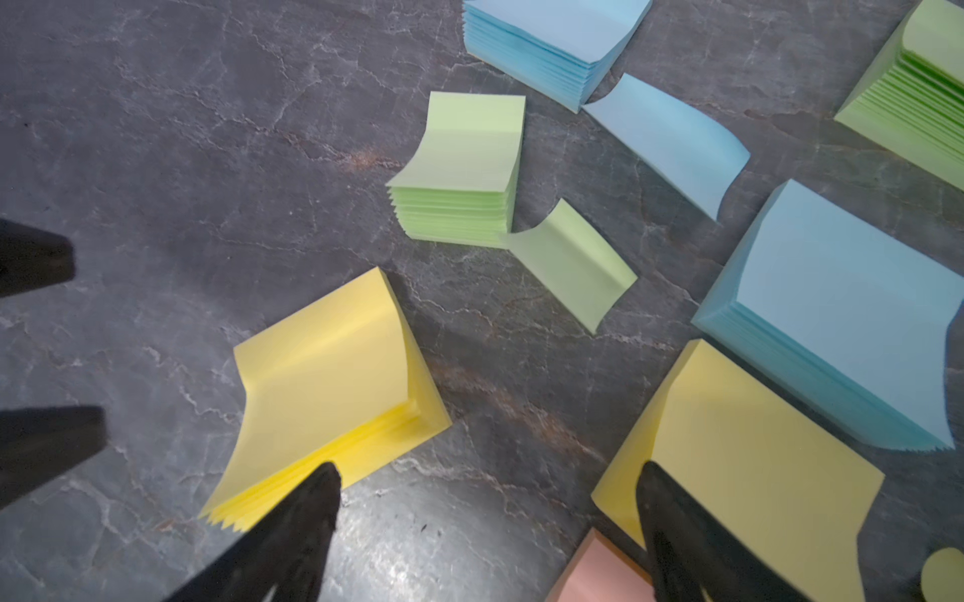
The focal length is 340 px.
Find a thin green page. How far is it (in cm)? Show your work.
Pixel: (564, 252)
Edge pixels: (538, 226), (614, 303)
Span in the image = √((614 − 538)² + (303 − 226)²) = 108 px
Actual span ≈ 5.0 cm
Distance = focal length × actual span / span in the image = 340 × 5.0 / 108 = 15.7 cm
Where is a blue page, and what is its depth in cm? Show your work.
Pixel: (684, 145)
Edge pixels: (616, 86), (731, 184)
Span in the image = √((731 − 616)² + (184 − 86)²) = 151 px
Actual span ≈ 7.6 cm
Distance = focal length × actual span / span in the image = 340 × 7.6 / 151 = 17.1 cm
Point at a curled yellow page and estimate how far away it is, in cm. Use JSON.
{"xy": [785, 485], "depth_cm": 12.5}
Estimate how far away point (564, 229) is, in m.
0.166
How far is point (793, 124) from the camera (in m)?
0.172
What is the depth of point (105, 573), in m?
0.150
